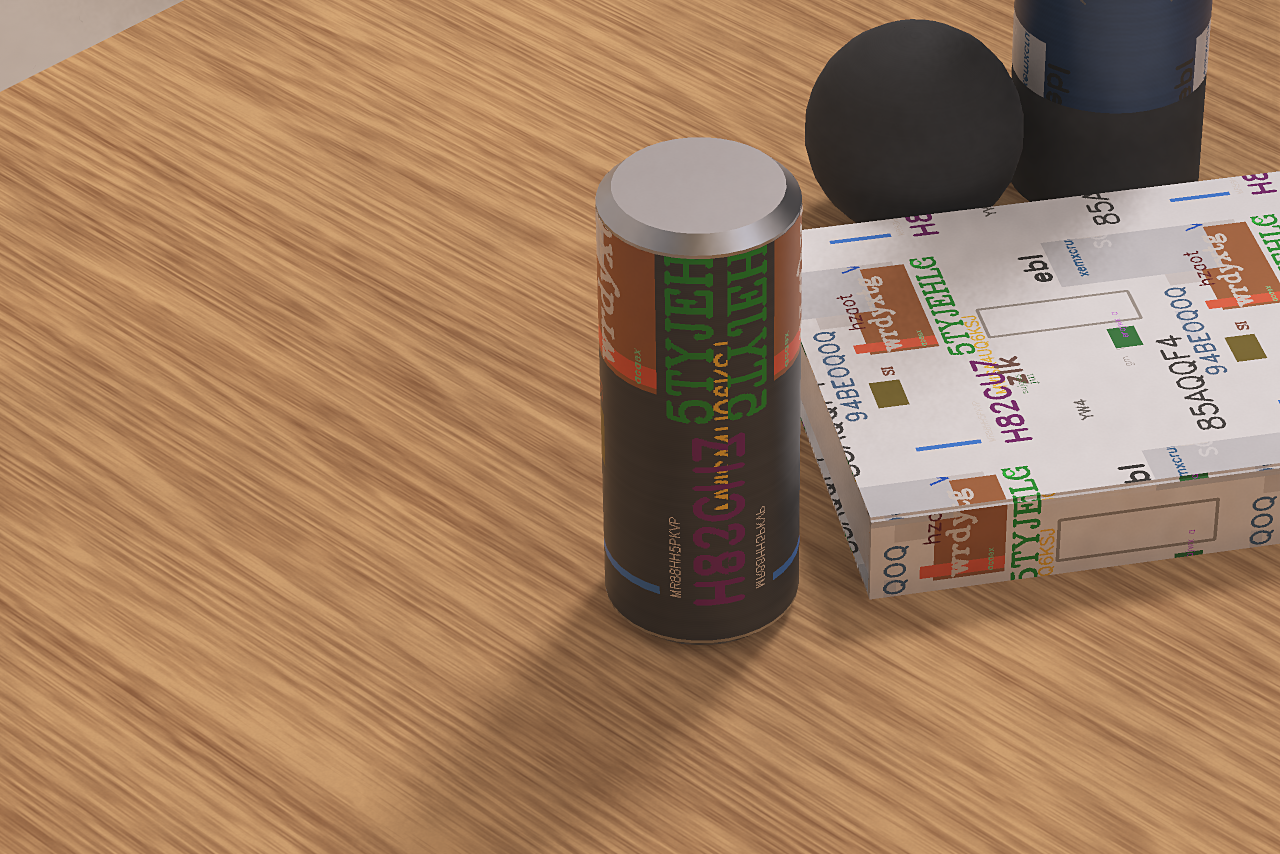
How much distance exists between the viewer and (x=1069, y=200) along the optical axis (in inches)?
49.85

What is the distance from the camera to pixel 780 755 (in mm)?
1108

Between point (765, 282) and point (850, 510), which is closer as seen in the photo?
point (765, 282)

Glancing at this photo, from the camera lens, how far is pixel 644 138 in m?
1.349

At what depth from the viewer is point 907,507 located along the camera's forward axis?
1.147 meters

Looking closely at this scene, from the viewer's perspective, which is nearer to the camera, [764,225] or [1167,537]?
[764,225]

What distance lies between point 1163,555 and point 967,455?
0.202ft

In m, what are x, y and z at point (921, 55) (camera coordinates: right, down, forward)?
(0.084, -0.111, 1.262)

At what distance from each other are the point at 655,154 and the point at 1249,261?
22.7 centimetres

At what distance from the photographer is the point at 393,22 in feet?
4.621

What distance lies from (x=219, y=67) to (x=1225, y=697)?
0.437 metres

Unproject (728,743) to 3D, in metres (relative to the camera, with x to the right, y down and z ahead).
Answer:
(0.023, 0.083, 1.112)

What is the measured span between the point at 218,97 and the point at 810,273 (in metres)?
0.238

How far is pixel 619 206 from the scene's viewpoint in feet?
3.528

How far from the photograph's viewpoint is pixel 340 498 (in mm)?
1200

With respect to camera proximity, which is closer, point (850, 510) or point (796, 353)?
point (796, 353)

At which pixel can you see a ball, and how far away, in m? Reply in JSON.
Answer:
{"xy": [913, 123], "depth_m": 1.255}

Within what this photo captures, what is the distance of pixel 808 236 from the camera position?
1253mm
